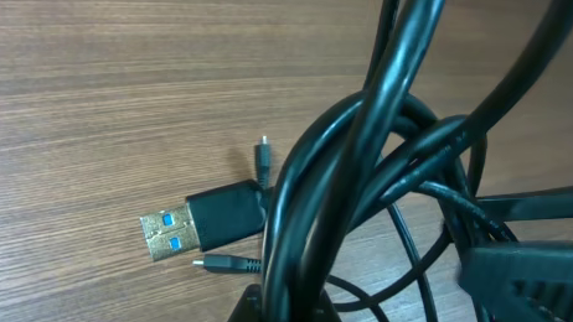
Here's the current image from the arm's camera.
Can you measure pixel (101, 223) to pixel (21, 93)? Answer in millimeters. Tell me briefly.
The Euclidean distance from pixel (101, 223) to pixel (21, 93) measures 120 mm.
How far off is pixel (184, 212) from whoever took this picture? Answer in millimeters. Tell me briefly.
The distance from the camera to pixel (184, 212) is 310 mm.
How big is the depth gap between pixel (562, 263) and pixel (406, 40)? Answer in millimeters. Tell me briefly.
In this image, pixel (562, 263) is behind pixel (406, 40) by roughly 51 mm.
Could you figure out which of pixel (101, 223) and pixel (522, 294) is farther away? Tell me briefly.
Of the pair pixel (101, 223) and pixel (522, 294), the one farther out is pixel (101, 223).
